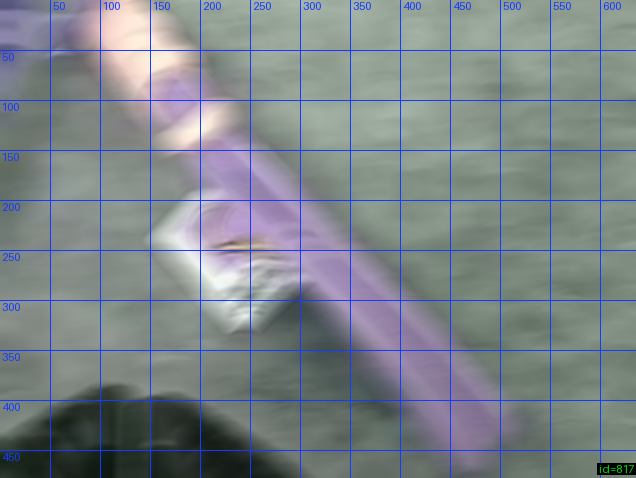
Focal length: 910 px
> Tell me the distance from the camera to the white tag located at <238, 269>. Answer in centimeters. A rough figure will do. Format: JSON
{"estimate_cm": 20}
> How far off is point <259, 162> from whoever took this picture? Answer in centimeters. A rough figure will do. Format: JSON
{"estimate_cm": 19}
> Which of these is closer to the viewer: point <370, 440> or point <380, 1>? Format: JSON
{"estimate": "point <370, 440>"}
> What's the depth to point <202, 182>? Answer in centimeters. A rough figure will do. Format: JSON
{"estimate_cm": 20}
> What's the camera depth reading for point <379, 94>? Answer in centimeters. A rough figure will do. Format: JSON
{"estimate_cm": 21}
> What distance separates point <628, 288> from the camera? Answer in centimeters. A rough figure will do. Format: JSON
{"estimate_cm": 21}
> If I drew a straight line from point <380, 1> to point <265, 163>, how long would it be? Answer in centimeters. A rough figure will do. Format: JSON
{"estimate_cm": 6}
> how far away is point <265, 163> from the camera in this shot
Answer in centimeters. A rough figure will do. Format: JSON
{"estimate_cm": 19}
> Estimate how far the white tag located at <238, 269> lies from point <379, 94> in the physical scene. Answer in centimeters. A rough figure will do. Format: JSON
{"estimate_cm": 5}
